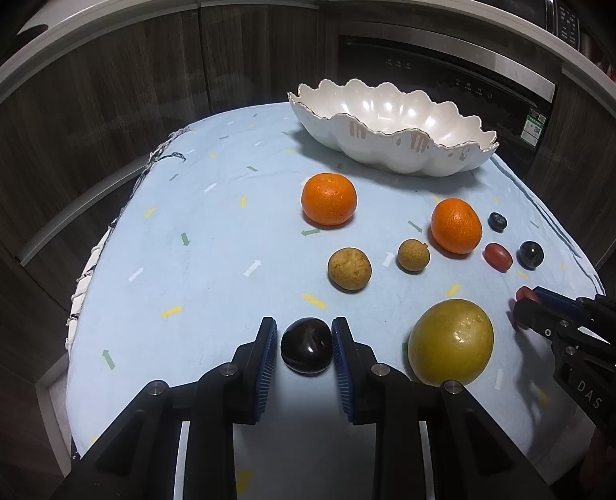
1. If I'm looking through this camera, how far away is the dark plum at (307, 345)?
108 mm.
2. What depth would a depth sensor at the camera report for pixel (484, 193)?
241 mm.
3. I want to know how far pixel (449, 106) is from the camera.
312 mm.
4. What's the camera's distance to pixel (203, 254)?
172 mm.
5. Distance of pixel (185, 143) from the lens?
312 mm.
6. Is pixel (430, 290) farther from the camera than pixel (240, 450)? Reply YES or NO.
YES.
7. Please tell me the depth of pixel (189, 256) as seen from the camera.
171 mm.
